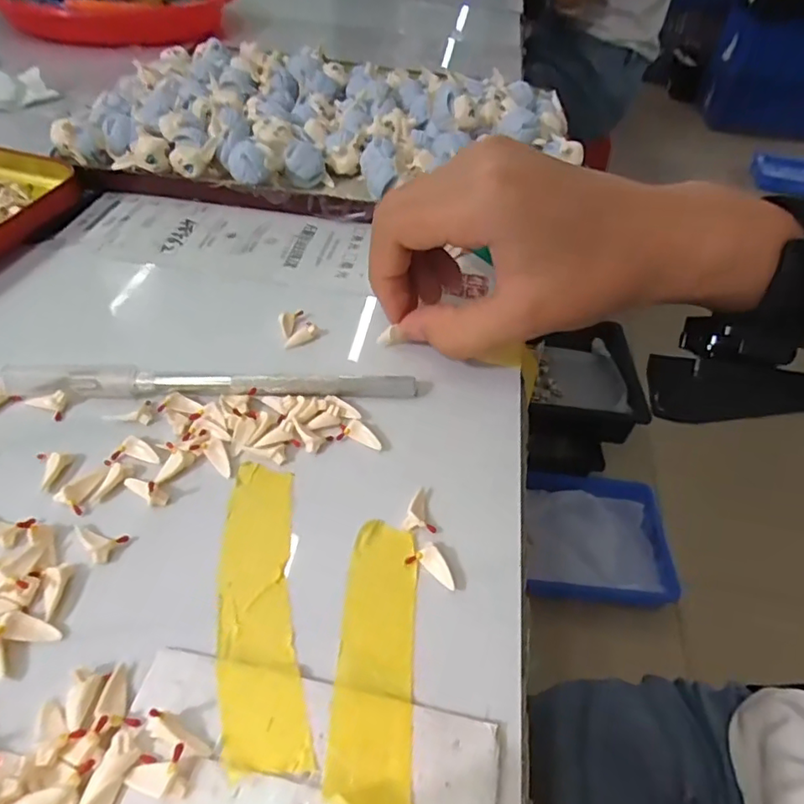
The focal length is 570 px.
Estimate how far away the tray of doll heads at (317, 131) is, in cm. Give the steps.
Edge pixels: (87, 106), (581, 163)
Real size: about 32.4 cm
Size in pixels = sqrt((581 - 87)^2 + (163 - 106)^2) = 497 px
Distance = focal length * real size / size in pixels = 570 * 32.4 / 497 = 37.2 cm
